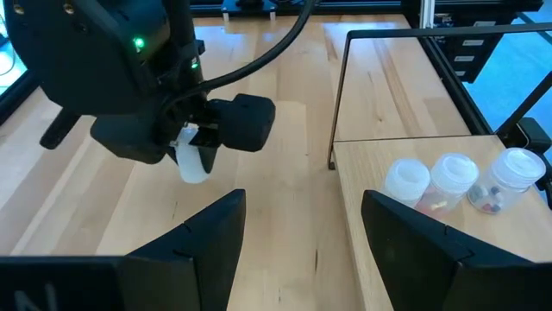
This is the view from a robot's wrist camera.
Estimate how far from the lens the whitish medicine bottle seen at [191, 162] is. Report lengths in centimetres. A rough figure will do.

31

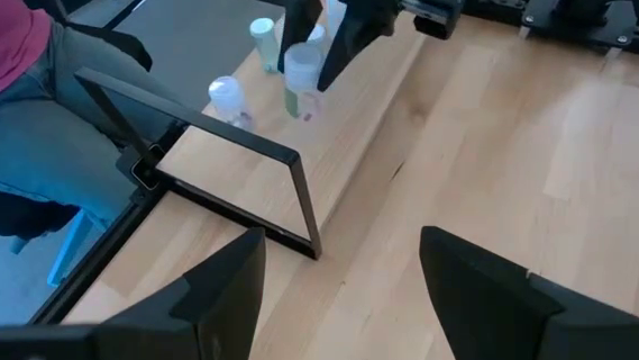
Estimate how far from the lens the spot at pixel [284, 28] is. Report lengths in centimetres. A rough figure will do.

29

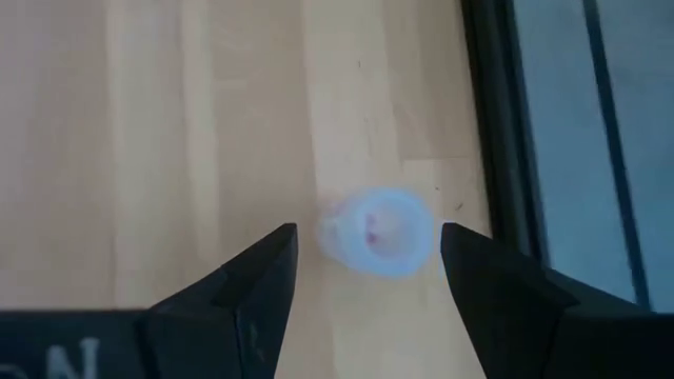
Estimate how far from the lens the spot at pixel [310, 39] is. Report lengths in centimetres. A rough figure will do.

18

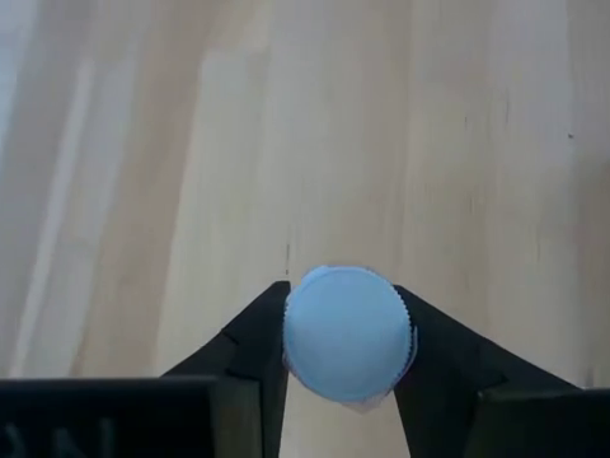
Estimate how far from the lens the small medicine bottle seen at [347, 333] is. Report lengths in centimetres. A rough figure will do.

8

